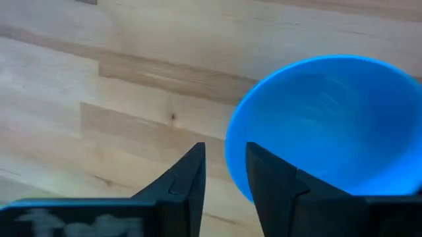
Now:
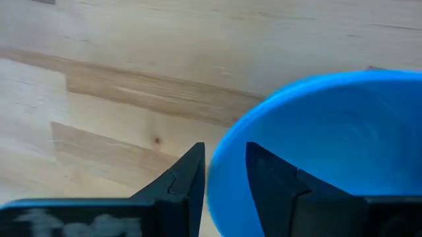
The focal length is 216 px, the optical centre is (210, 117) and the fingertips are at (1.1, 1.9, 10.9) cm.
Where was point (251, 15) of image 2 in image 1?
[250, 19]
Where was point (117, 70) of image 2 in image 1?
[143, 59]
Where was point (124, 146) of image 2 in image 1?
[143, 123]
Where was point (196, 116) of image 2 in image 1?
[206, 96]
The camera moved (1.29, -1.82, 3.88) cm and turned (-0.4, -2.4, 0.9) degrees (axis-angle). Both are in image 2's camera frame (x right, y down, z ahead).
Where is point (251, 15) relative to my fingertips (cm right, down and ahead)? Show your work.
Same point in image 1: (250, 19)
Lens distortion: small
Corrected for the turn = (250, 19) rotated by (0.4, 2.4, -0.9) degrees = (258, 16)
Parallax in x = 258 − 251 = 7 px, too small to triangulate
Depth by eye ≈ 11.0 cm
Right of the camera = (x − centre x) × depth / focal length = (251 − 210) × 11.0 / 216 = 2.1 cm
Down from the camera = (y − centre y) × depth / focal length = (15 − 117) × 11.0 / 216 = -5.2 cm
Offset = (right, down, depth) − fingertips = (2.1, -5.2, 11.0) − (1.1, 1.9, 10.9) = (1.0, -7.1, 0.1) cm
Would closing now pinch that exact spot? no
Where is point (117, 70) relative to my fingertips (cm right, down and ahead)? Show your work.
Same point in image 1: (143, 59)
Lens distortion: small
Corrected for the turn = (143, 59) rotated by (0.4, 2.4, -0.9) degrees = (152, 59)
Parallax in x = 152 − 117 = 35 px
Pixels from centre = 152 − 210 = -58 px
Depth = (focal length × move right − pixels from centre × move ahead) / parallax = (216 × 1.29 − (-58) × 3.88) / 35 = (278.64 − (-225.04)) / 35 = 503.68 / 35 = 14.4 cm
Right of the camera = (x − centre x) × depth / focal length = (117 − 210) × 14.4 / 216 = -6.2 cm
Down from the camera = (y − centre y) × depth / focal length = (70 − 117) × 14.4 / 216 = -3.1 cm
Offset = (right, down, depth) − fingertips = (-6.2, -3.1, 14.4) − (1.1, 1.9, 10.9) = (-7.3, -5.0, 3.5) cm
Would closing now pinch that exact spot? no
